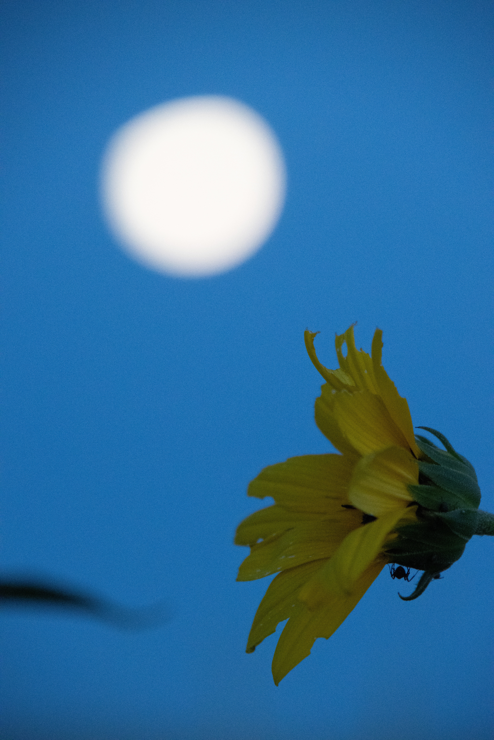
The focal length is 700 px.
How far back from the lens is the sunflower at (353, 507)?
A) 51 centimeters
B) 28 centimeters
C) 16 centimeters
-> C) 16 centimeters
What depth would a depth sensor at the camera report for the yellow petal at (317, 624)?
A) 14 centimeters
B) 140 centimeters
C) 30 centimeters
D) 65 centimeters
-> A) 14 centimeters
